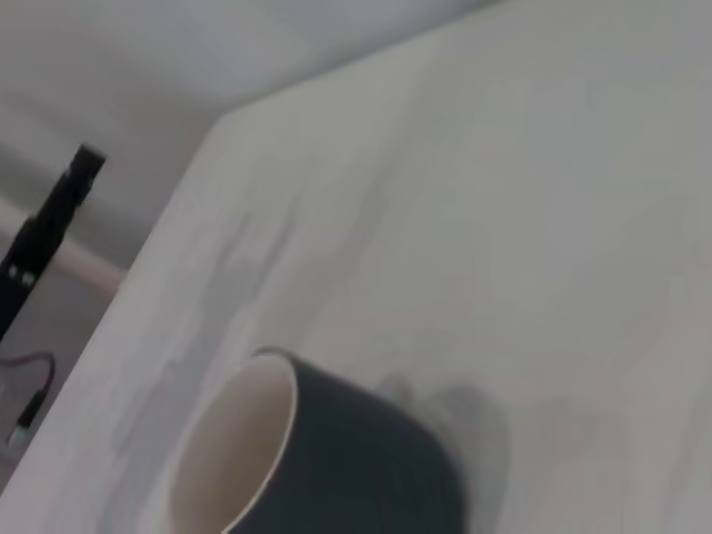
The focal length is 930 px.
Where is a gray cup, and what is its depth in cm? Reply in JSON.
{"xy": [295, 450], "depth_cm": 31.7}
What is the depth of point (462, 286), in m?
0.443
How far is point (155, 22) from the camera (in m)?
0.823
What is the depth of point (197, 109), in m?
0.927
